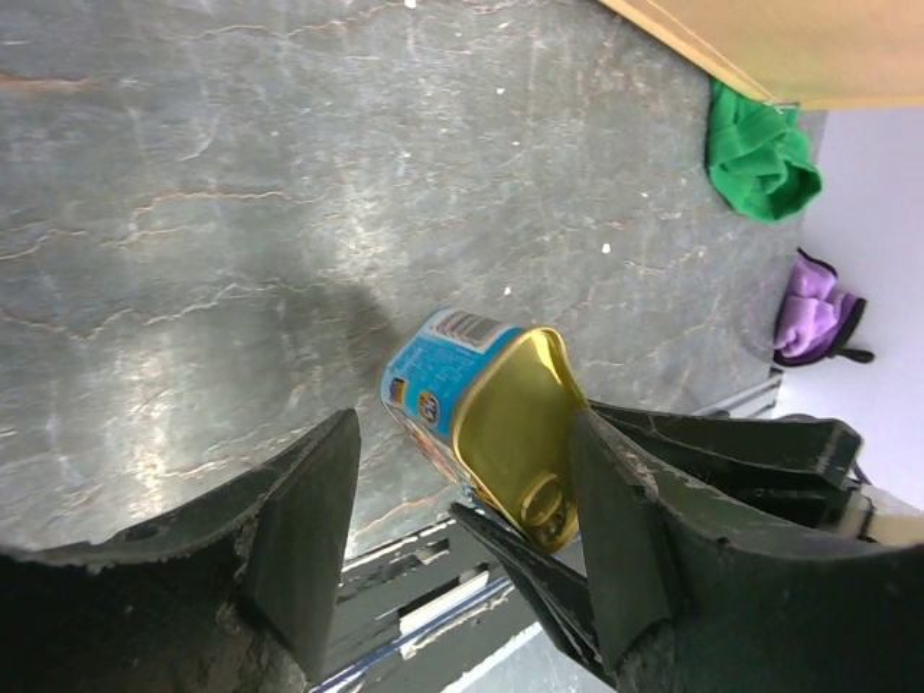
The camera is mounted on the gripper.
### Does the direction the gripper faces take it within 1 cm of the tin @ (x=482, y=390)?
Nope.

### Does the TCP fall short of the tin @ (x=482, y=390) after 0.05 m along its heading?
Nope.

